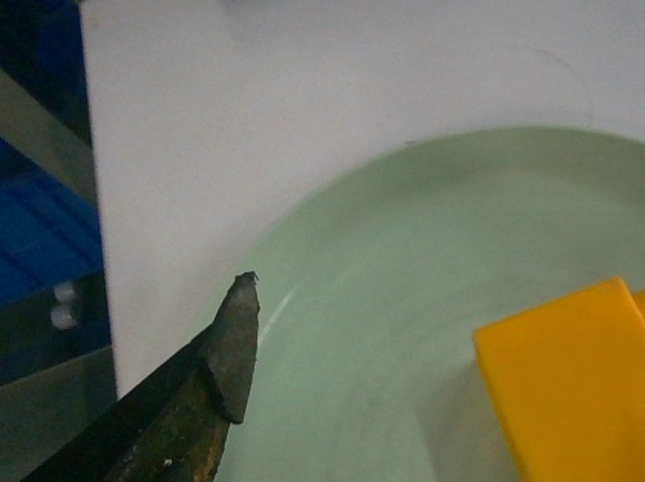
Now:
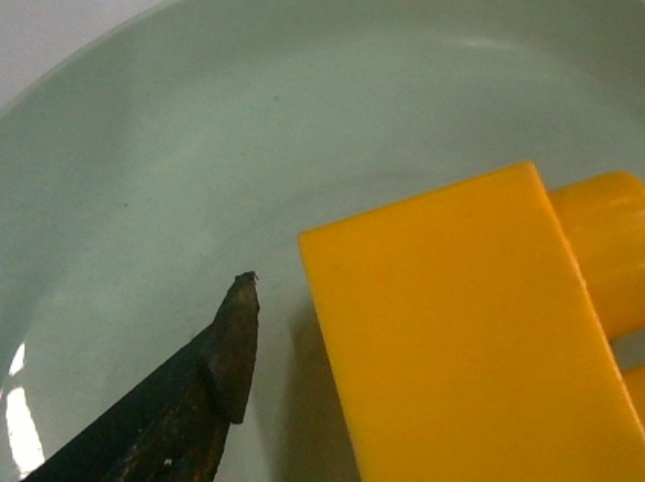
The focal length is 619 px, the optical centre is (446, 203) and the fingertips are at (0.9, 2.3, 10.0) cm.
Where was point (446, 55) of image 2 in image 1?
[541, 196]
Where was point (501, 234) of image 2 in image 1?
[602, 327]
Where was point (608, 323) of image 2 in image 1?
out of view
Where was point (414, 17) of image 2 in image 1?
[516, 171]
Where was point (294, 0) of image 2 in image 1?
[432, 163]
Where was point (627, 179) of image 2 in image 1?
out of view
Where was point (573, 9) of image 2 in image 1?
[630, 163]
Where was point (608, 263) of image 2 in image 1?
out of view
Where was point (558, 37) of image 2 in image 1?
[621, 181]
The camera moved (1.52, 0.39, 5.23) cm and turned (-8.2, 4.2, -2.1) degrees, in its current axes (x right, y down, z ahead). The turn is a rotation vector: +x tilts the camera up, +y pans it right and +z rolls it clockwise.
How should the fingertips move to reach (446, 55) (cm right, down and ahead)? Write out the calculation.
Match in image 1: (541, 196)
Lens distortion: small
With the camera's turn undone = (541, 196) rotated by (8.2, -4.2, 2.1) degrees = (498, 110)
Parallax in y = 110 - 55 = 55 px
Pixels from centre = 110 - 203 = -93 px
Depth = (focal length × move down - pixels from centre × move ahead) / parallax = (619 × 0.39 - (-93) × 5.23) / 55 = (241.41 - (-486.39)) / 55 = 727.8 / 55 = 13.2 cm
Right of the camera = (x - centre x) × depth / focal length = (446 - 446) × 13.2 / 619 = 0.0 cm
Down from the camera = (y - centre y) × depth / focal length = (55 - 203) × 13.2 / 619 = -3.2 cm
Offset = (right, down, depth) - fingertips = (0.0, -3.2, 13.2) - (0.9, 2.3, 10.0) = (-0.9, -5.5, 3.2) cm
If I closed now, would that point be between the fingertips? no
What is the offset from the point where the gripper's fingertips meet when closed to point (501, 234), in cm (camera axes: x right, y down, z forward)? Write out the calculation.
Match in image 1: (602, 327)
Lens distortion: small
With the camera's turn undone = (602, 327) rotated by (8.2, -4.2, 2.1) degrees = (549, 240)
Parallax in x = 549 - 501 = 48 px
Pixels from centre = 549 - 446 = 103 px
Depth = (focal length × move right - pixels from centre × move ahead) / parallax = (619 × 1.52 - 103 × 5.23) / 48 = (940.88 - 538.69) / 48 = 402.19 / 48 = 8.4 cm
Right of the camera = (x - centre x) × depth / focal length = (501 - 446) × 8.4 / 619 = 0.7 cm
Down from the camera = (y - centre y) × depth / focal length = (234 - 203) × 8.4 / 619 = 0.4 cm
Offset = (right, down, depth) - fingertips = (0.7, 0.4, 8.4) - (0.9, 2.3, 10.0) = (-0.2, -1.9, -1.6) cm
If I closed now, would that point be between the fingertips? no
